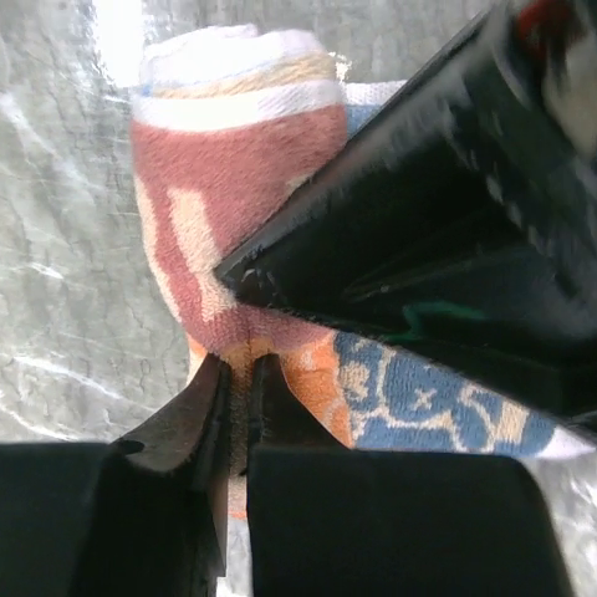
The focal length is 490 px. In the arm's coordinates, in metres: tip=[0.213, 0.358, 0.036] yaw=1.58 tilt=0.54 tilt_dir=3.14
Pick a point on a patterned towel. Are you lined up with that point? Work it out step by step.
Patterned towel: pixel (243, 111)
Spot straight below the gripper: (247, 323)
Error right in the image ≈ 0.002 m
Error up in the image ≈ 0.070 m
Image right, in the arm's axes = (cos(yaw), sin(yaw)) = (cos(1.58), sin(1.58)) = (-0.009, 1.000)
Image up, in the arm's axes = (-sin(yaw), cos(yaw)) = (-1.000, -0.009)
Move = error right · image right + error up · image up = 0.002 · (-0.009, 1.000) + 0.070 · (-1.000, -0.009) = (-0.070, 0.001) m
New position = tip + move = (0.213, 0.358) + (-0.070, 0.001) = (0.143, 0.359) m
Distance to move = √((-0.070)² + 0.001²) = 0.070 m
Lined up (within 0.02 m)? 0.070 ≥ 0.02, so no
